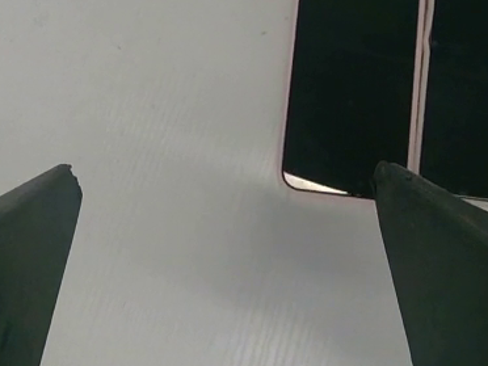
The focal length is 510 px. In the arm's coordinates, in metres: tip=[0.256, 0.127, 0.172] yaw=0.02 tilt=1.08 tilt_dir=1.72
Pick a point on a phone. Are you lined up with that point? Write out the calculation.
Phone: at (350, 121)
Going straight down, the gripper lands at: (293, 191)
Gap right in the picture ≈ 0.035 m
Gap up in the picture ≈ 0.039 m
Picture right, in the arm's axes = (cos(yaw), sin(yaw)) = (cos(0.02), sin(0.02)) = (1.000, 0.020)
Picture up, in the arm's axes = (-sin(yaw), cos(yaw)) = (-0.020, 1.000)
Move = gap right × picture right + gap up × picture up = 0.035 × (1.000, 0.020) + 0.039 × (-0.020, 1.000) = (0.034, 0.040) m
Target = tip + move = (0.256, 0.127) + (0.034, 0.040) = (0.290, 0.167) m
Length of the move = √(0.034² + 0.040²) = 0.052 m
Lined up (within 0.02 m)? 0.052 ≥ 0.02, so no
